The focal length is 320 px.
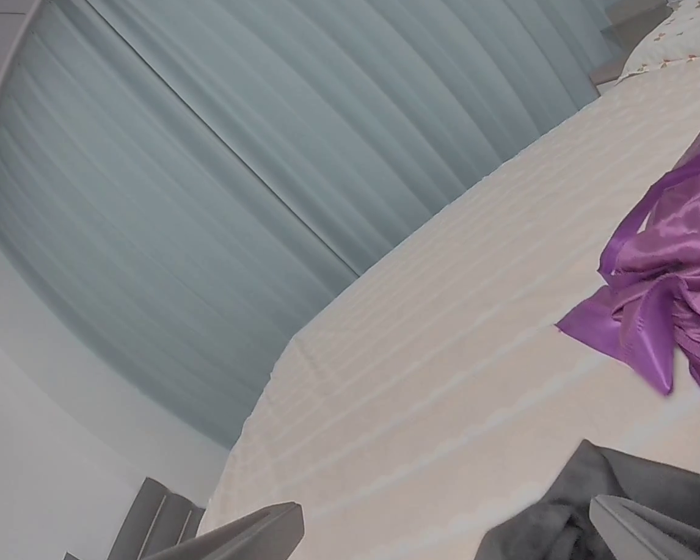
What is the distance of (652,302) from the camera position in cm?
12.7

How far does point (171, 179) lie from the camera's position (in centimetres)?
146.3

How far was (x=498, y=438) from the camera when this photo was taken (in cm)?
20.8

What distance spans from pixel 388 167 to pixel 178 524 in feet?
7.317

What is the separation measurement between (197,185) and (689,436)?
170.6 centimetres

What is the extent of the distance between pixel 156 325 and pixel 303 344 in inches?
49.64

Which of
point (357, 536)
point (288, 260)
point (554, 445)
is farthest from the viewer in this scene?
point (288, 260)

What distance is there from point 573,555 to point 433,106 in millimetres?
1378

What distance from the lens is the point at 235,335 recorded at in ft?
5.742

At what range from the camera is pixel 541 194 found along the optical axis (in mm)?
509

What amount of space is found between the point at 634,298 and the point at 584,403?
0.084 m

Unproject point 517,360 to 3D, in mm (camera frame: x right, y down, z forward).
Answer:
(154, 71, 259)

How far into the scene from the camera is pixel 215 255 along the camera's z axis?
5.180ft

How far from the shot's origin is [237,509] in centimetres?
50.5

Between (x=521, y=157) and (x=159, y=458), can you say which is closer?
(x=521, y=157)

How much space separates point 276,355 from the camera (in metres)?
1.755

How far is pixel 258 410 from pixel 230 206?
0.945 meters

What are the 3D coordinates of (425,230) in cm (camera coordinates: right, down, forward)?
(22.2, -15.4, 95.3)

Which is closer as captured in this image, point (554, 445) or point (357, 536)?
point (554, 445)

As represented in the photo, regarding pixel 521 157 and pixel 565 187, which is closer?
pixel 565 187

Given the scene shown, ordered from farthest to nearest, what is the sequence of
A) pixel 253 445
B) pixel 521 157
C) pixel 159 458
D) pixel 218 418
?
1. pixel 218 418
2. pixel 159 458
3. pixel 521 157
4. pixel 253 445

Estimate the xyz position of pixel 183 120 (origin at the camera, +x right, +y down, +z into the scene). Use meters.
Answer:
(-0.755, -0.716, 1.350)

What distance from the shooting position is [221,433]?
210.9 centimetres
